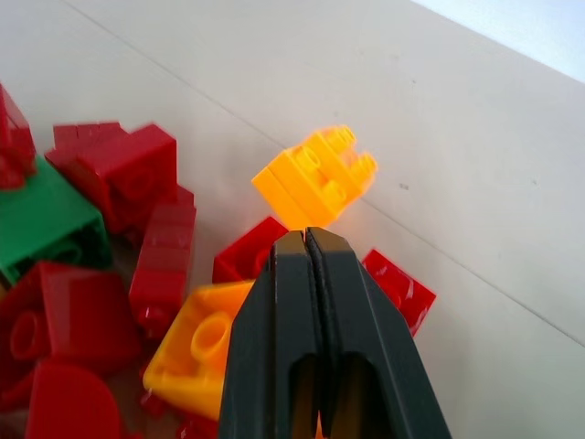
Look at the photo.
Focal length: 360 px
| yellow brick pixel | (315,178) |
| green block (x, y) | (46,220) |
